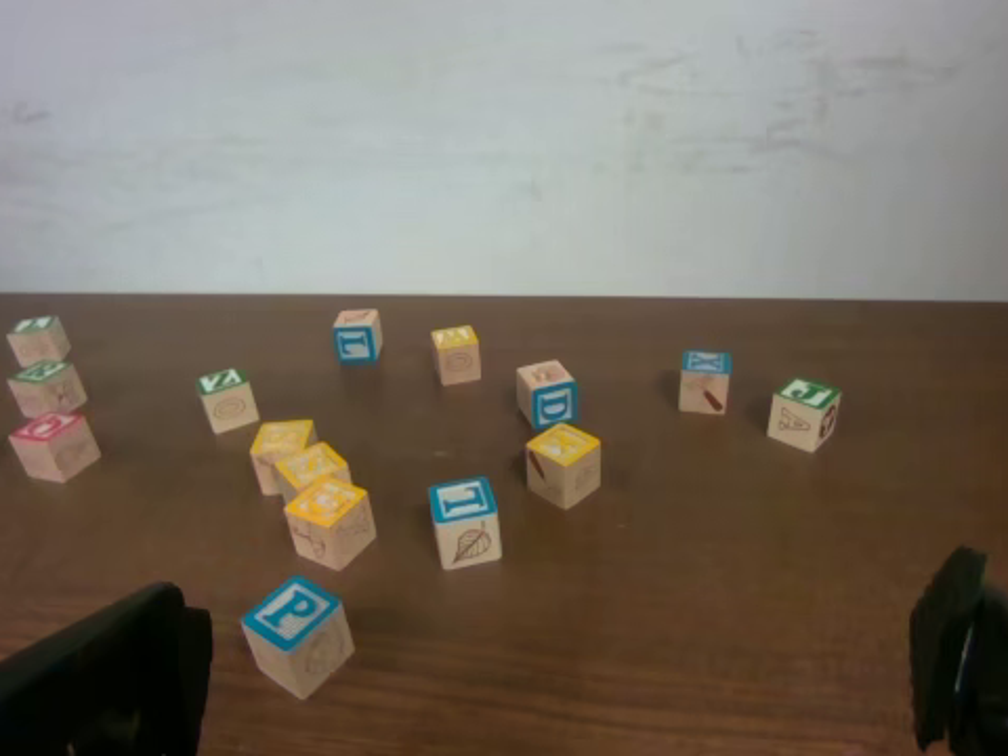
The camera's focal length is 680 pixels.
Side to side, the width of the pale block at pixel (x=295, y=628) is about 43 mm.
